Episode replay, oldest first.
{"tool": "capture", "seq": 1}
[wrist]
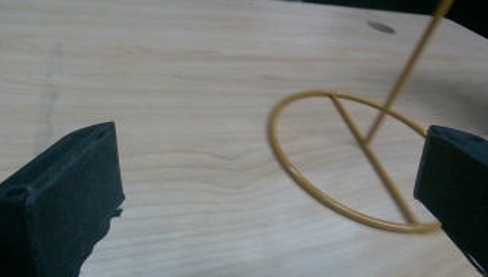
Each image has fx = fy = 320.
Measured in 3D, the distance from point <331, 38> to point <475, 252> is 0.418 m.
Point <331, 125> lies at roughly 0.283 m from the camera.
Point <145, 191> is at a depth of 0.192 m.
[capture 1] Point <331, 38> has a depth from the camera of 0.452 m.
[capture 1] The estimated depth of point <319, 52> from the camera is 0.404 m.
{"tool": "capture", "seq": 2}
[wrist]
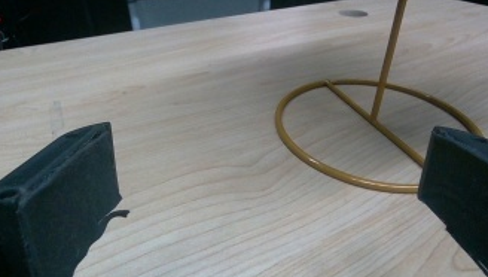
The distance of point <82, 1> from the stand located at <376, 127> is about 1.518 m.
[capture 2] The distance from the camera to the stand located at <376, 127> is 0.264 m.
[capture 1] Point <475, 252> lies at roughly 0.076 m from the camera.
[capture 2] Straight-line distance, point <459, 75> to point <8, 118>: 0.452 m.
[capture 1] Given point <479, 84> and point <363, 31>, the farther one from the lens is point <363, 31>.
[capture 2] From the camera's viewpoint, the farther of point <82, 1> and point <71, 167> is point <82, 1>.
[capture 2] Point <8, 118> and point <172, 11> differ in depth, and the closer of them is point <8, 118>.
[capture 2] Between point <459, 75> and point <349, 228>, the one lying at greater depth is point <459, 75>.
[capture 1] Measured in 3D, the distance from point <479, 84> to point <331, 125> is 0.290 m.
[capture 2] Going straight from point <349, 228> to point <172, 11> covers 1.731 m.
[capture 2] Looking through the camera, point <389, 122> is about 0.271 m away.
